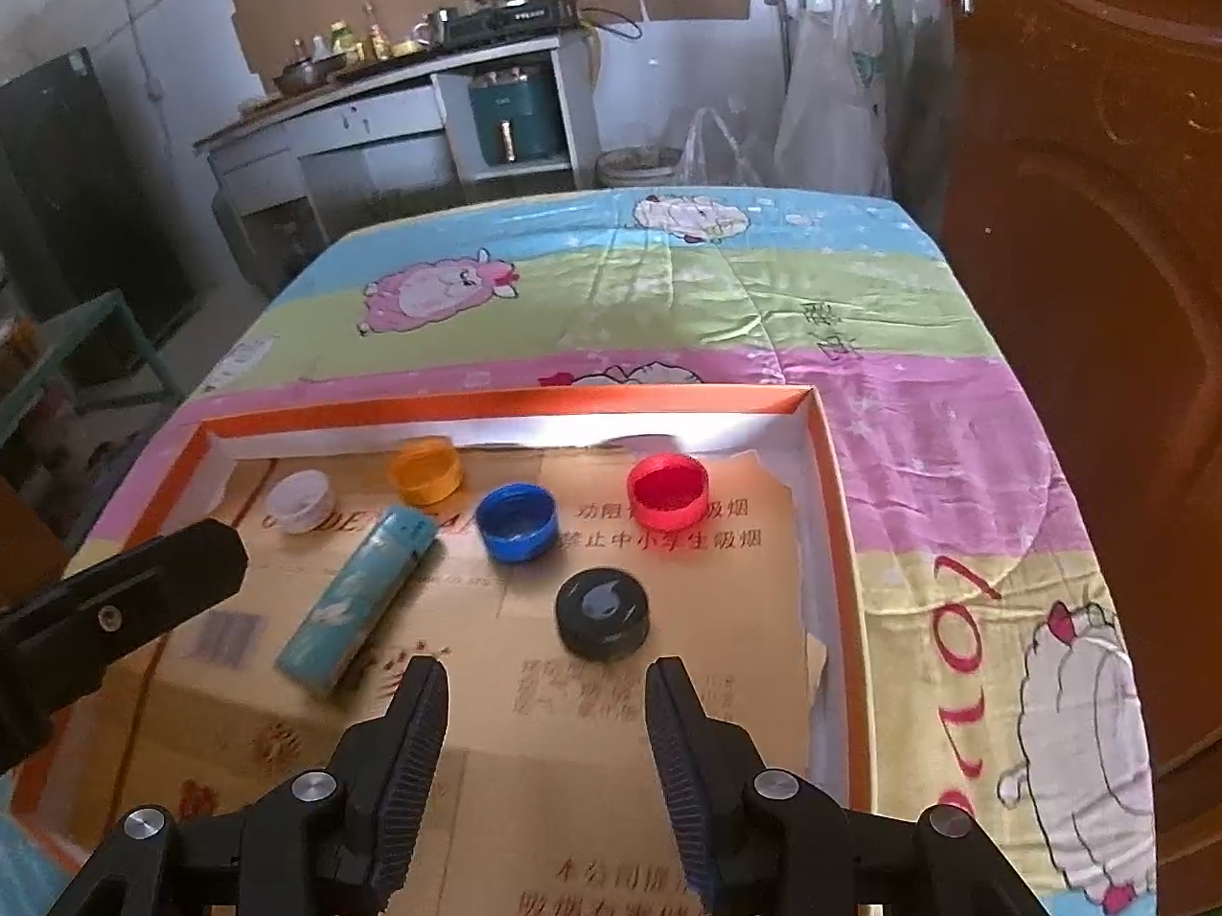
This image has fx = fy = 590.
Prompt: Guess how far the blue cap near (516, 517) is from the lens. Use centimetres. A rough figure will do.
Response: 22

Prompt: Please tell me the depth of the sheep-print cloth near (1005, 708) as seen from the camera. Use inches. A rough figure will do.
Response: 6

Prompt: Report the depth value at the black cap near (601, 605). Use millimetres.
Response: 181

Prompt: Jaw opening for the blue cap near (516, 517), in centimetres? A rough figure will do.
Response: 3

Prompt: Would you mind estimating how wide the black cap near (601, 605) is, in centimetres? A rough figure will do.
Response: 3

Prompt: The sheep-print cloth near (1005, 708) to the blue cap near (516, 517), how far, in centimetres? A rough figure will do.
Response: 19

